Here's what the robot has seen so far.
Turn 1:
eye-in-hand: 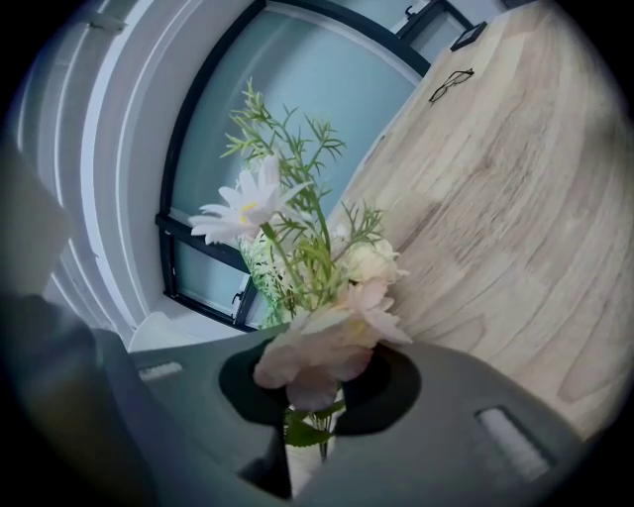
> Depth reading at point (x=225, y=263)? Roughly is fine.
40 inches
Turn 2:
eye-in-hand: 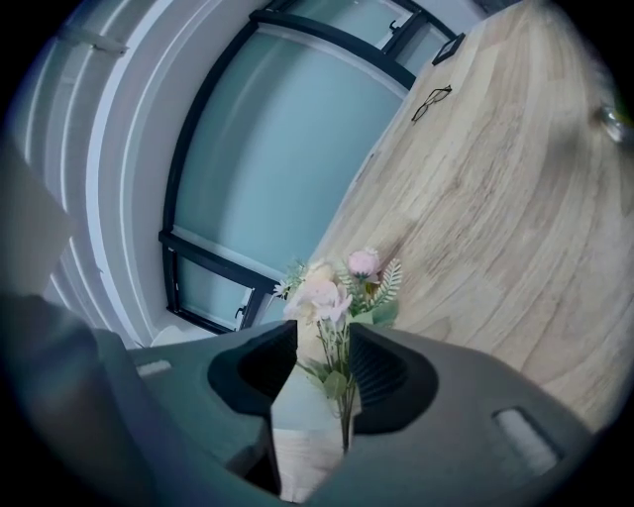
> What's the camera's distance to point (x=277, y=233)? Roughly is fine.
40 inches
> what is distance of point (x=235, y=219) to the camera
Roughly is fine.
37 inches
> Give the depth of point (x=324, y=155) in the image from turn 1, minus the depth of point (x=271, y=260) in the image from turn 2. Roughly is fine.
-13 inches
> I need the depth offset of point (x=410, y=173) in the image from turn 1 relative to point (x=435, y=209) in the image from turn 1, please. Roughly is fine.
3 inches
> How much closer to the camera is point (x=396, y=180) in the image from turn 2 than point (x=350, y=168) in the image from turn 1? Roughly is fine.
22 inches
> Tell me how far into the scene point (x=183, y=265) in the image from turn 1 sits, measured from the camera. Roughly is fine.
43 inches
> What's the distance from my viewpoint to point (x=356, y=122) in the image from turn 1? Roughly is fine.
26 inches
